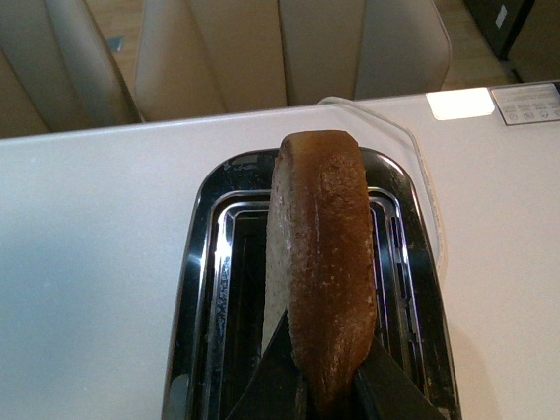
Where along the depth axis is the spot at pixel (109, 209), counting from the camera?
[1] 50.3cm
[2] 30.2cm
1
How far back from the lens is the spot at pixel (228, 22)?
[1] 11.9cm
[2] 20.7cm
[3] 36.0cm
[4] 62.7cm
4
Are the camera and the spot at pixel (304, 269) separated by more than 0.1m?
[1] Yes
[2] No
2
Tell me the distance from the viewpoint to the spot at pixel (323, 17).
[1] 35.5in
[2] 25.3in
2
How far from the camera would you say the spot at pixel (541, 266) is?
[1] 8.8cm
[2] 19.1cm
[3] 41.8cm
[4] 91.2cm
3
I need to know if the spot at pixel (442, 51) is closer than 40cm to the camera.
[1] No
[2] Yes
1
